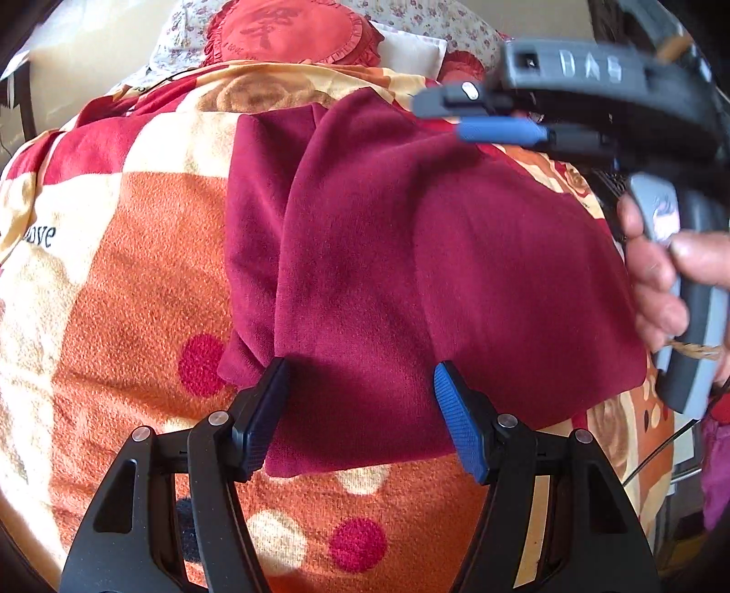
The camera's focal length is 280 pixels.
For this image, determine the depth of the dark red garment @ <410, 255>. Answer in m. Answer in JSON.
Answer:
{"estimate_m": 0.148}
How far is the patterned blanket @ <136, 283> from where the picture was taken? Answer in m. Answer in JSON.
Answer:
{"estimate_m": 0.121}
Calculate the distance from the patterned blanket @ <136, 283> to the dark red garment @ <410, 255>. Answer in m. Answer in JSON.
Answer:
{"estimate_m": 0.156}
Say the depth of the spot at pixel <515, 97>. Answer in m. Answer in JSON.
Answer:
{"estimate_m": 0.082}
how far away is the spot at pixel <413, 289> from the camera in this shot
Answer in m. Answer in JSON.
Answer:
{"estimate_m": 0.142}
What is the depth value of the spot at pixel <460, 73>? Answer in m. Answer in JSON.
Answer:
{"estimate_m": 0.605}
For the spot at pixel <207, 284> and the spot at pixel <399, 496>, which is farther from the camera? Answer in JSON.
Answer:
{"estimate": "spot at pixel <207, 284>"}
